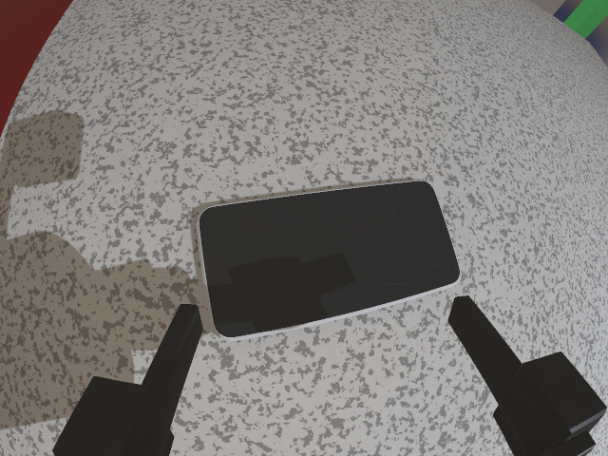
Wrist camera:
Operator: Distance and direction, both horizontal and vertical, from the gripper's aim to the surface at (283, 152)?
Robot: To center the surface at (283, 152) on the tool axis, the gripper moves 2.0 cm to the left and 4.7 cm up.
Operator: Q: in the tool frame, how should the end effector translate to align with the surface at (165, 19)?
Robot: The in-plane displacement between the gripper axis and the surface at (165, 19) amounts to 12.9 cm to the left and 16.9 cm up.
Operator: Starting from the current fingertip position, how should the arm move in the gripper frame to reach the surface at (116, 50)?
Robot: The hand-frame displacement from the fingertips to the surface at (116, 50) is 16.3 cm to the left, 13.9 cm up and 15.0 cm forward.
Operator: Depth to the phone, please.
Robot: Seen from the camera, the phone lies at a depth of 16.3 cm.
